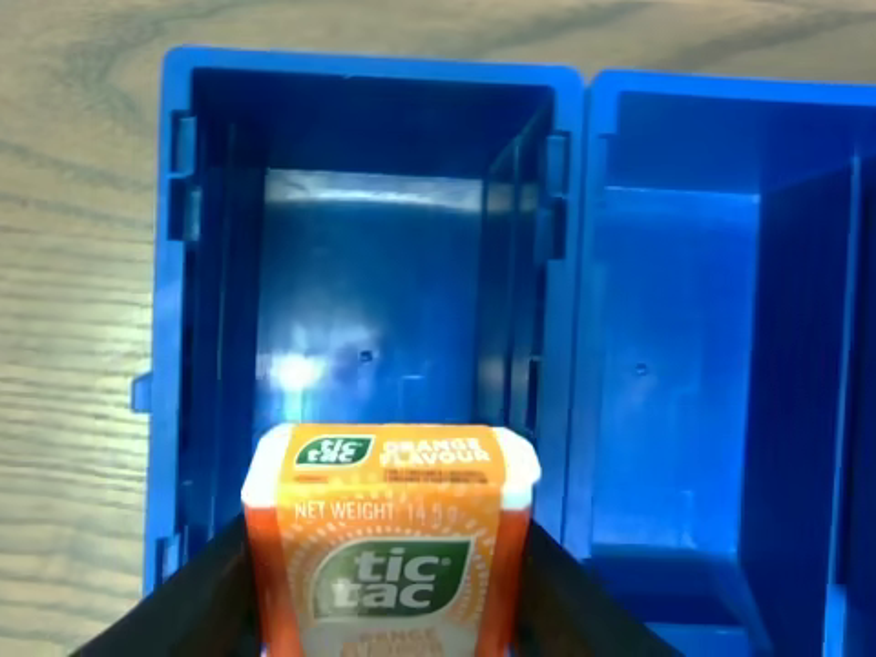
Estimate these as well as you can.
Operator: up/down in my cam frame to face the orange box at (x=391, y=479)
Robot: Shift up, then it points at the orange box at (x=391, y=479).
